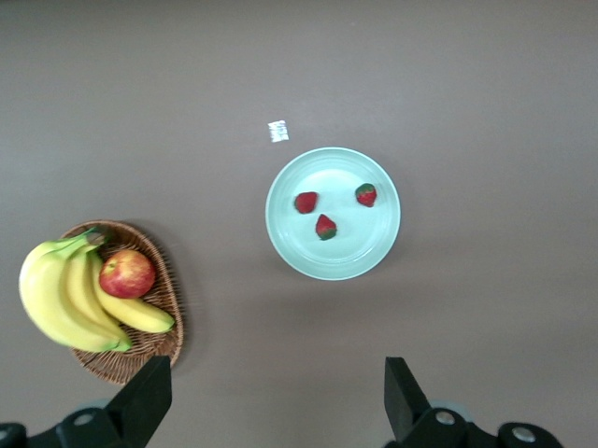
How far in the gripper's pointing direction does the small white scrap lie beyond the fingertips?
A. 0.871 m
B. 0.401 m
B. 0.401 m

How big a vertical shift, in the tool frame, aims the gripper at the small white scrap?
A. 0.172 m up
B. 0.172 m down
A. 0.172 m up

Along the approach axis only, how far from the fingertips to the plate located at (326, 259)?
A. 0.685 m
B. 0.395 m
B. 0.395 m

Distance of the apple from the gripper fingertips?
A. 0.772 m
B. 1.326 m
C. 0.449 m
C. 0.449 m

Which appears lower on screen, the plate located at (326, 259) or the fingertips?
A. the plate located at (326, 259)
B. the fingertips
B. the fingertips

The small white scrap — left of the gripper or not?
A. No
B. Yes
B. Yes

